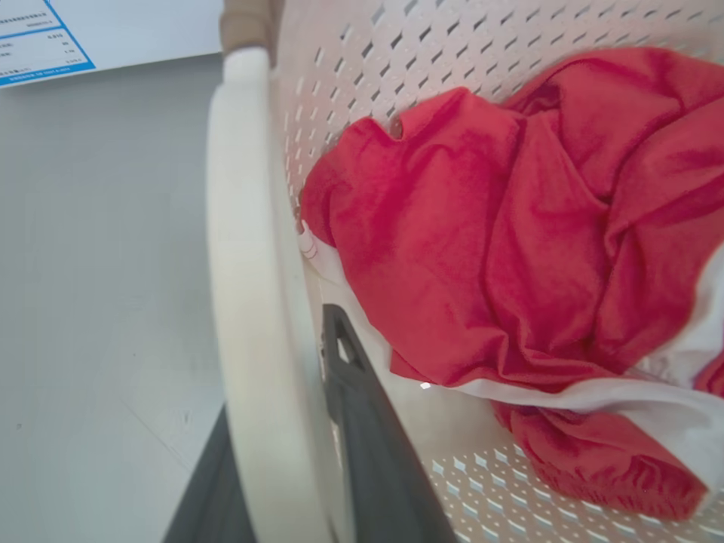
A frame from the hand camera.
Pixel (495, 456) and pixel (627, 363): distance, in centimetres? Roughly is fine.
Close to 7 centimetres.
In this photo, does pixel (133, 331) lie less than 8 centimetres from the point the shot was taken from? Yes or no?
no
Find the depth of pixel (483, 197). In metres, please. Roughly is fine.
Maybe 0.19 metres.
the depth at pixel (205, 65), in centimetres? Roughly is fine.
Somewhere near 21 centimetres.
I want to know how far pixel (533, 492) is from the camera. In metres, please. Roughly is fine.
The depth is 0.17 metres.
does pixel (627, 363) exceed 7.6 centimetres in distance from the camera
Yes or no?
yes
